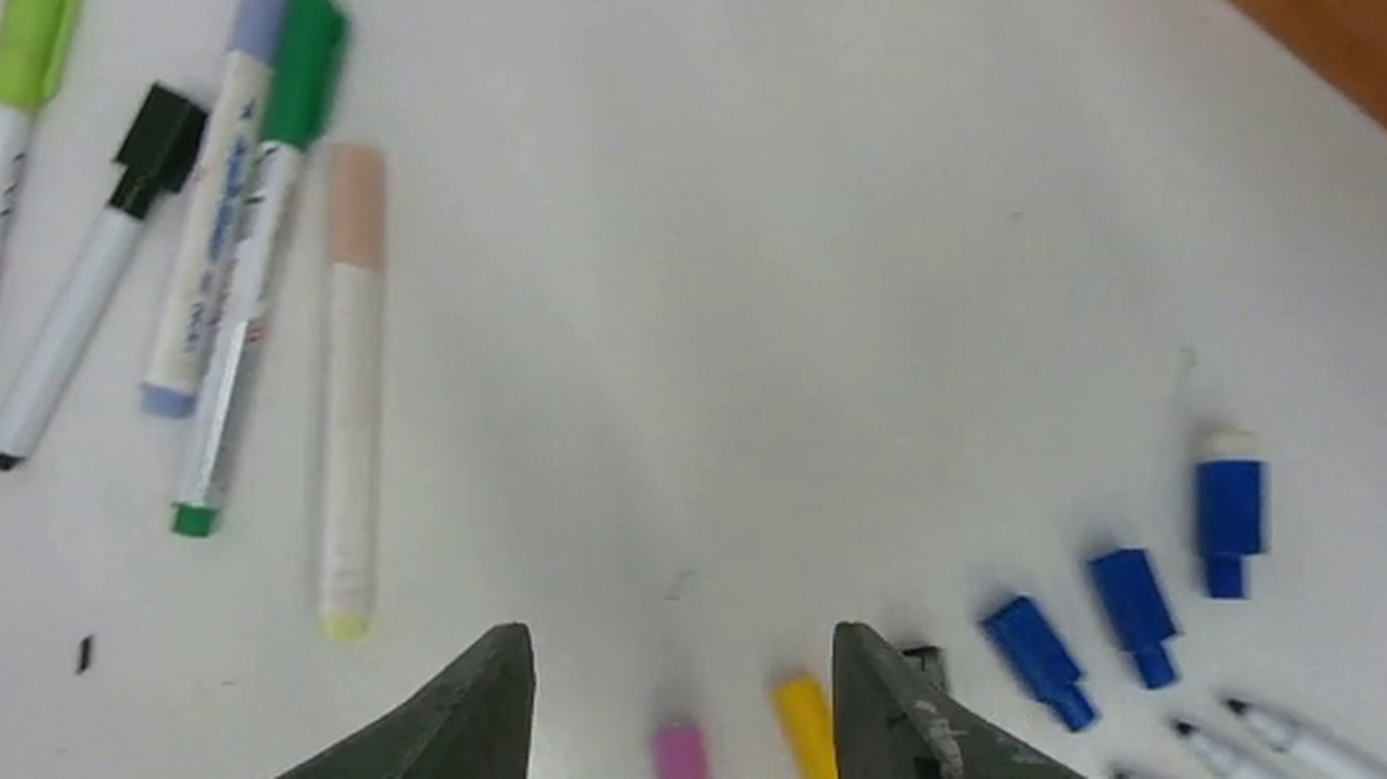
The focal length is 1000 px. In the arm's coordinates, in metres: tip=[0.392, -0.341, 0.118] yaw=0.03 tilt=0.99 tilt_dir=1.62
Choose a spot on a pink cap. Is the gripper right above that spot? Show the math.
Pink cap: at (683, 754)
Going straight down, the gripper lands at: (694, 638)
Error right in the picture ≈ -0.003 m
Error up in the picture ≈ -0.027 m
Picture right, in the arm's axes = (cos(yaw), sin(yaw)) = (cos(0.03), sin(0.03)) = (1.000, 0.030)
Picture up, in the arm's axes = (-sin(yaw), cos(yaw)) = (-0.030, 1.000)
Move = error right × picture right + error up × picture up = -0.003 × (1.000, 0.030) + (-0.027) × (-0.030, 1.000) = (-0.002, -0.027) m
New position = tip + move = (0.392, -0.341) + (-0.002, -0.027) = (0.390, -0.368) m
Length of the move = √((-0.002)² + (-0.027)²) = 0.027 m
Lined up (within 0.02 m)? 0.027 ≥ 0.02, so no
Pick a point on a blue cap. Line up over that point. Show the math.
Blue cap: at (1023, 634)
Going straight down, the gripper lands at: (694, 638)
Error right in the picture ≈ 0.078 m
Error up in the picture ≈ 0.001 m
Picture right, in the arm's axes = (cos(yaw), sin(yaw)) = (cos(0.03), sin(0.03)) = (1.000, 0.030)
Picture up, in the arm's axes = (-sin(yaw), cos(yaw)) = (-0.030, 1.000)
Move = error right × picture right + error up × picture up = 0.078 × (1.000, 0.030) + 0.001 × (-0.030, 1.000) = (0.078, 0.003) m
New position = tip + move = (0.392, -0.341) + (0.078, 0.003) = (0.470, -0.338) m
Length of the move = √(0.078² + 0.003²) = 0.078 m
Already lined up (within 0.02 m)? 0.078 ≥ 0.02, so no
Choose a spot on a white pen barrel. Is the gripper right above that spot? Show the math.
White pen barrel: at (103, 261)
Going straight down, the gripper lands at: (694, 638)
Error right in the picture ≈ -0.146 m
Error up in the picture ≈ 0.094 m
Picture right, in the arm's axes = (cos(yaw), sin(yaw)) = (cos(0.03), sin(0.03)) = (1.000, 0.030)
Picture up, in the arm's axes = (-sin(yaw), cos(yaw)) = (-0.030, 1.000)
Move = error right × picture right + error up × picture up = -0.146 × (1.000, 0.030) + 0.094 × (-0.030, 1.000) = (-0.149, 0.090) m
New position = tip + move = (0.392, -0.341) + (-0.149, 0.090) = (0.243, -0.251) m
Length of the move = √((-0.149)² + 0.090²) = 0.174 m
Lined up (within 0.02 m)? 0.174 ≥ 0.02, so no
